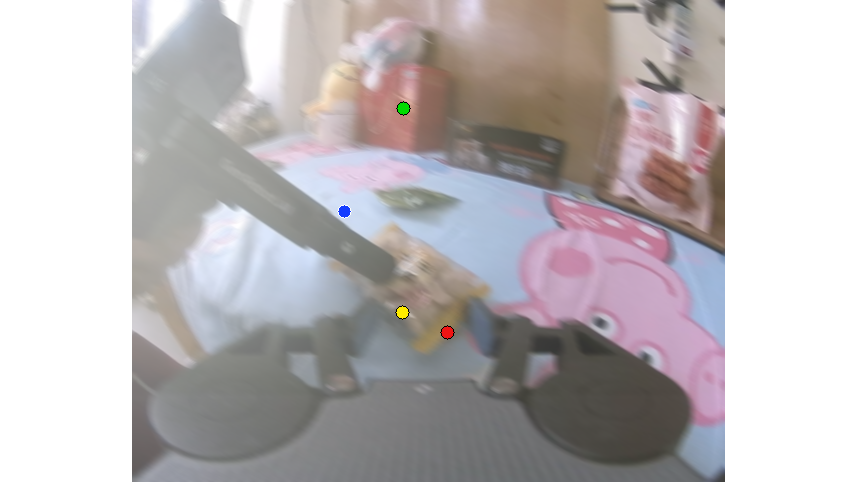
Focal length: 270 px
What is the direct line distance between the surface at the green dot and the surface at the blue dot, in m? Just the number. 0.368
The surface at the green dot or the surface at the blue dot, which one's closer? surface at the blue dot
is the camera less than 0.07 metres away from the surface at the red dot No
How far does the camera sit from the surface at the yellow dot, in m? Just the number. 0.135
